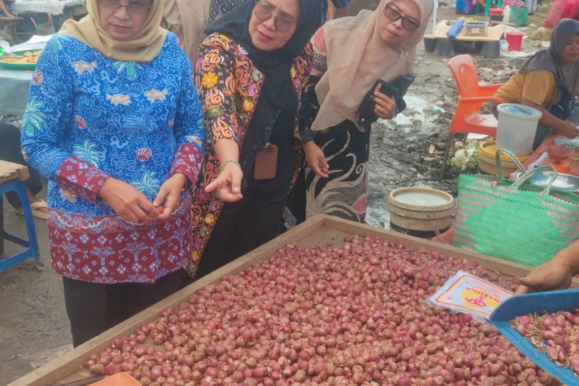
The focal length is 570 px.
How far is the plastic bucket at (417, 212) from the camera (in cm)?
313.1
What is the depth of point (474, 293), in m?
2.025
